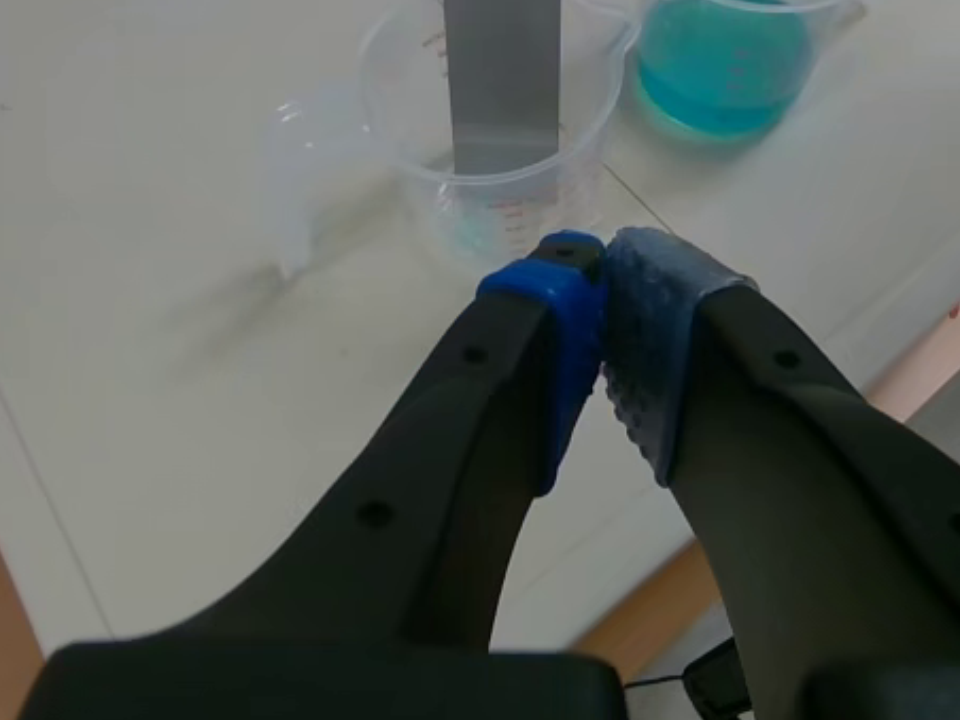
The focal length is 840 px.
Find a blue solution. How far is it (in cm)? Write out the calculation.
Pixel: (723, 71)
Edge pixels: (640, 53), (802, 85)
Span in pixels = √((802 - 640)² + (85 - 53)²) = 165 px
True span ≈ 7.3 cm
Distance = focal length · true span / span in pixels = 840 · 7.3 / 165 = 37.2 cm
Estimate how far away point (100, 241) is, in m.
0.35
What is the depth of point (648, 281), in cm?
11.5
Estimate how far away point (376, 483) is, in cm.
7.4
